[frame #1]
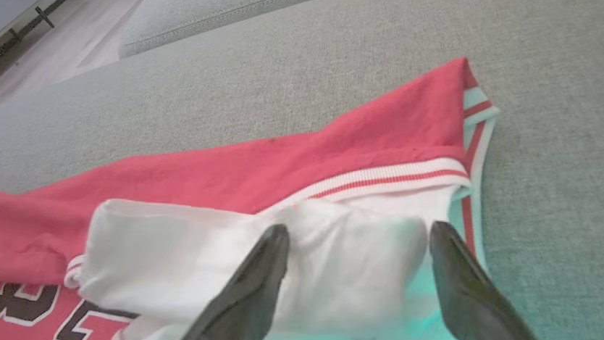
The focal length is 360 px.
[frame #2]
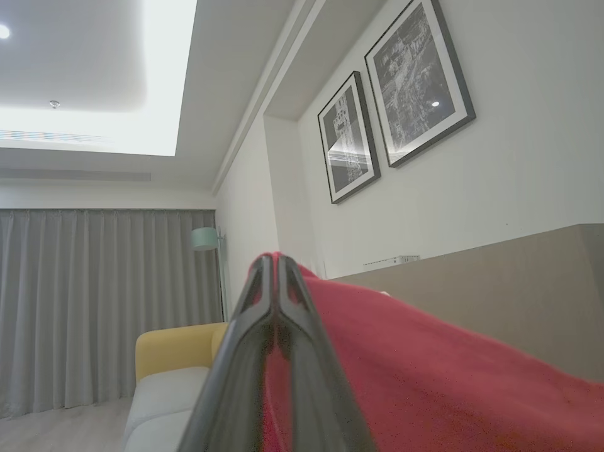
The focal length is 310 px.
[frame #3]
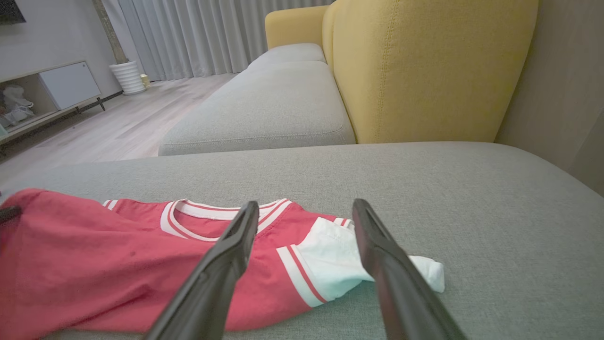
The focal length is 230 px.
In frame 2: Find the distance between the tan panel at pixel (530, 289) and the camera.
738 millimetres
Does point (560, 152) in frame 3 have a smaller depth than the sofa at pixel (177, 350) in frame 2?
yes
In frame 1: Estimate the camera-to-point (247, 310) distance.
79 millimetres
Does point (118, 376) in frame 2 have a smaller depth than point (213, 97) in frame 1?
no
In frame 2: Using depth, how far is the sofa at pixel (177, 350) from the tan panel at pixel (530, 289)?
2558 millimetres
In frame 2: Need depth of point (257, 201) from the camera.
2452 millimetres
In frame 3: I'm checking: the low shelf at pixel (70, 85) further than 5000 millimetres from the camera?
no
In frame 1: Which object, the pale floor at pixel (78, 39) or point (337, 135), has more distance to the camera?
the pale floor at pixel (78, 39)
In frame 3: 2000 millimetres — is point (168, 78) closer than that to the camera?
no
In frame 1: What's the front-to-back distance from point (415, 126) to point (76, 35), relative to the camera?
2140 millimetres
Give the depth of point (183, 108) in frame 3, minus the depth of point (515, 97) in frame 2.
1106 millimetres
